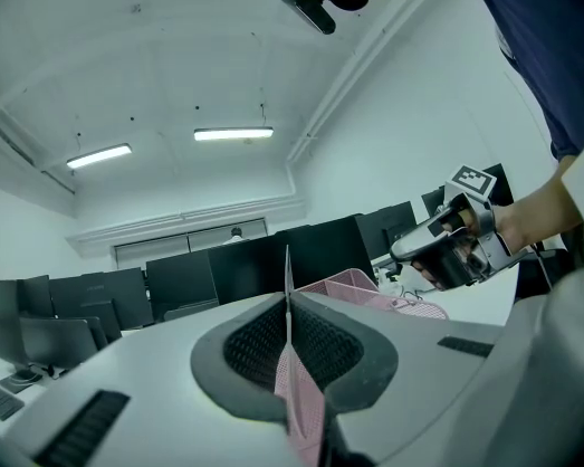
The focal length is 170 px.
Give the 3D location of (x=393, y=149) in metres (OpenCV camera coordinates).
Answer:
(1.248, -0.988, 1.719)

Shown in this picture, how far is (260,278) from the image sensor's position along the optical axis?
47.3cm

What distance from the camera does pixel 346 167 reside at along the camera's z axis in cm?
248.9

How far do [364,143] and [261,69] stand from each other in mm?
1741

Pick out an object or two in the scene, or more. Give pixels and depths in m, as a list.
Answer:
- organizer [356, 289]: 0.292 m

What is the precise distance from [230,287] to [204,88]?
8.550ft

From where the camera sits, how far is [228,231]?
3.470 meters

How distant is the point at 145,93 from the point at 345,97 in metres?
2.876

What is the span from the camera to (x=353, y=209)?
2.606 m

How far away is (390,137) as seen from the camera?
5.589 feet

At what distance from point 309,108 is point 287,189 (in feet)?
5.850

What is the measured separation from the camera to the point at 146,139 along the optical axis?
1.956 m

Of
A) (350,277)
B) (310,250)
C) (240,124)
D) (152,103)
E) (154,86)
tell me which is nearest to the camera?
(350,277)

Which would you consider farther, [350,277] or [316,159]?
[316,159]

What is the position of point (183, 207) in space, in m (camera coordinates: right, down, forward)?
(-2.125, -0.476, 2.914)

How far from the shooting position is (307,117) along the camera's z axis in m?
2.769

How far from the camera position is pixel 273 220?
3.702 meters

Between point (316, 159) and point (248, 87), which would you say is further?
point (316, 159)
